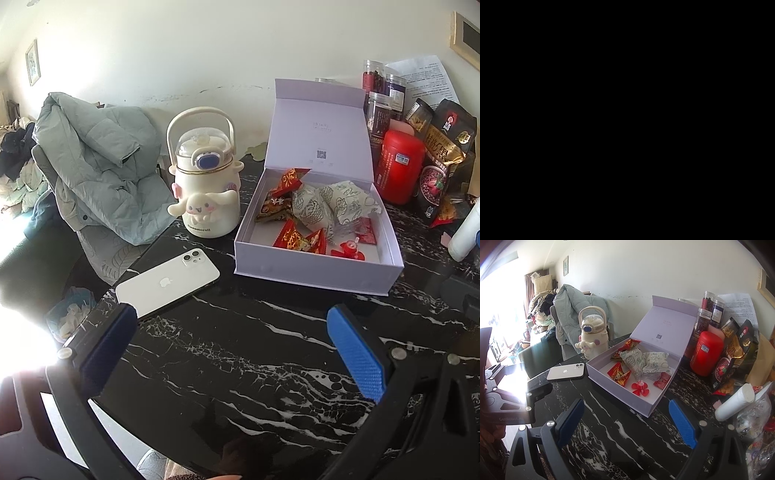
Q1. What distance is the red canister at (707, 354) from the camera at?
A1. around 316 millimetres

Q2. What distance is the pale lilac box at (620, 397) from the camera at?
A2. around 293 millimetres

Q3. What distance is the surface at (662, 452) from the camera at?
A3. around 189 millimetres

